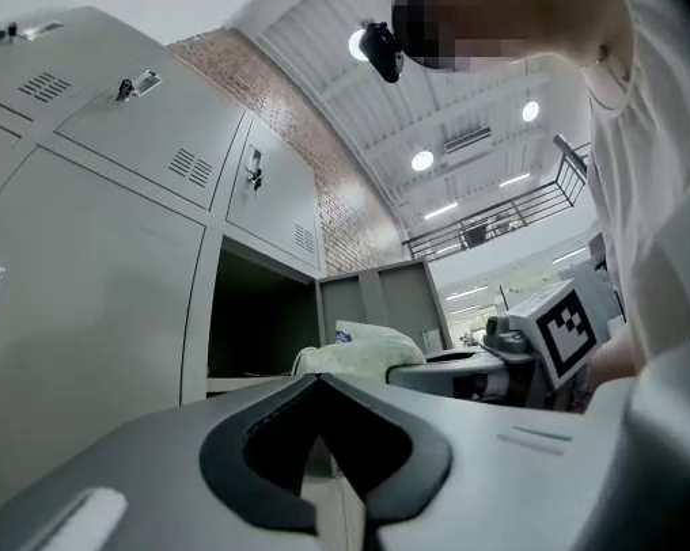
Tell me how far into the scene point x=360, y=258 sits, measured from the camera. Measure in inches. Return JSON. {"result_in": 84.7}
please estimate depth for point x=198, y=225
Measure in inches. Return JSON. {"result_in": 9.6}
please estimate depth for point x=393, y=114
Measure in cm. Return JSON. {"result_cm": 371.3}
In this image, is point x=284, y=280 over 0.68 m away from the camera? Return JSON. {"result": false}
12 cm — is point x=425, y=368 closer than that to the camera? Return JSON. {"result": false}
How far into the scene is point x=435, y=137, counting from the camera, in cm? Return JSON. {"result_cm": 426.6}
